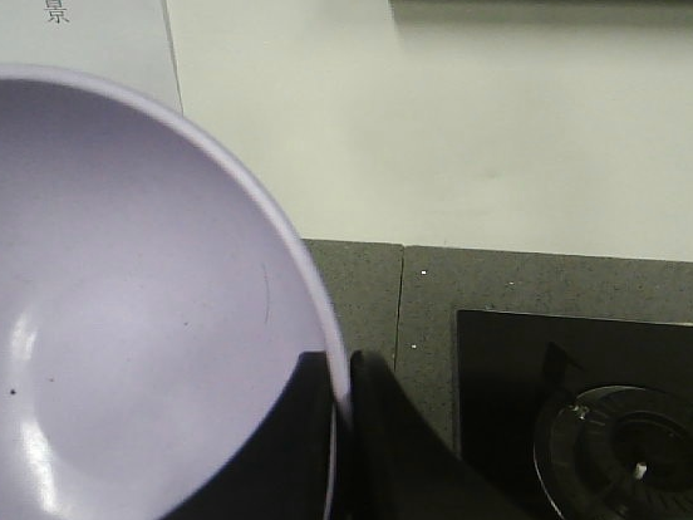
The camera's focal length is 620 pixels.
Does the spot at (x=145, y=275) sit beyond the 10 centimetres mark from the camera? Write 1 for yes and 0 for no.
1
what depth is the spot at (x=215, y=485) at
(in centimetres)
Approximately 7.4 centimetres.
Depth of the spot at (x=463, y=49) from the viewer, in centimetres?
Roughly 58.5 centimetres.
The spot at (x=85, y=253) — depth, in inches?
Close to 6.7 inches.
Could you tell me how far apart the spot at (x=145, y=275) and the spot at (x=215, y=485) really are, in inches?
They're about 4.2 inches apart.
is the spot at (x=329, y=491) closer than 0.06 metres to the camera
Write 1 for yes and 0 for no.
0
